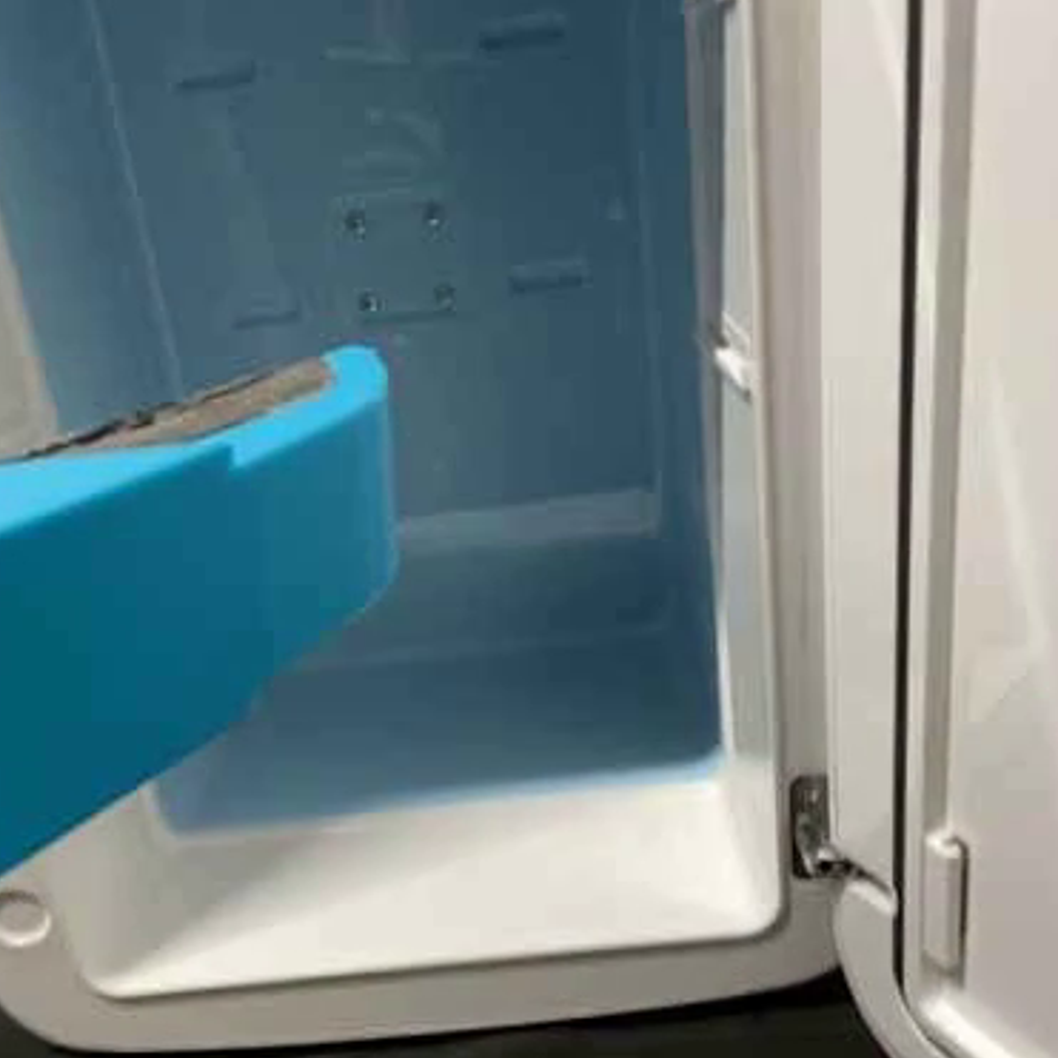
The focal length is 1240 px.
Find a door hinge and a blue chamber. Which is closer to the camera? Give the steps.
Door hinge: at (808, 794), depth ≈ 34.7 cm
Blue chamber: at (263, 152), depth ≈ 45.4 cm
Comparison: 34.7 < 45.4
Closer to the camera: door hinge
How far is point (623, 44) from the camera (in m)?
0.448
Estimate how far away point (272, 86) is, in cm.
44.6
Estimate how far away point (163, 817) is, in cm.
44.2
